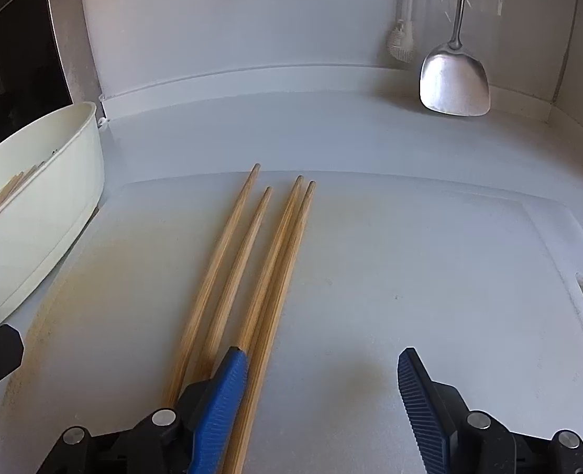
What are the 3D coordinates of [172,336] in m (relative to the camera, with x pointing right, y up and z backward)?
(-0.058, -0.045, -0.141)

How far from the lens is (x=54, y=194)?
0.18 m

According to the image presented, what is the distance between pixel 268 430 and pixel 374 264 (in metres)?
0.10

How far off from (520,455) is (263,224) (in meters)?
0.17

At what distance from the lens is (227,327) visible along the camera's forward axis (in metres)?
0.14

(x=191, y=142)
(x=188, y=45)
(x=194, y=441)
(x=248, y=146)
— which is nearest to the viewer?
(x=194, y=441)

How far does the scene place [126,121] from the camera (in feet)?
1.41

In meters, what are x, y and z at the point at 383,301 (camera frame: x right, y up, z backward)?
(0.044, -0.030, -0.147)

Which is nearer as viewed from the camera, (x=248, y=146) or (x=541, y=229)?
(x=541, y=229)

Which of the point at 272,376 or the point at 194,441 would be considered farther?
the point at 272,376

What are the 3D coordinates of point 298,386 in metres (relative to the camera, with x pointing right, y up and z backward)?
(0.002, -0.060, -0.120)

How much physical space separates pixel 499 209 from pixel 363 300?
0.14 m

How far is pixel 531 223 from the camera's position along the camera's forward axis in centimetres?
18.6

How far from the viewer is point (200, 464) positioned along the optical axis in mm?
61

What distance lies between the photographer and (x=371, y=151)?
0.903 feet

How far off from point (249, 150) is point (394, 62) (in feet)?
0.88

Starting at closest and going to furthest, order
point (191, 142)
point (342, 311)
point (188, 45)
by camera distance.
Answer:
point (342, 311) < point (191, 142) < point (188, 45)

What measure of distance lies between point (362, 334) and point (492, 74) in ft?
1.53

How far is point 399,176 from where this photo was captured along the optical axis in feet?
0.77

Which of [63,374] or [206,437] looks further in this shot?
[63,374]

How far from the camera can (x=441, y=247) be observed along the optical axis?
17.2 cm

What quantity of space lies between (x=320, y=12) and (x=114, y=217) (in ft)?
1.18

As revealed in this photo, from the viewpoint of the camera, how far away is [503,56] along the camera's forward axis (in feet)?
1.15
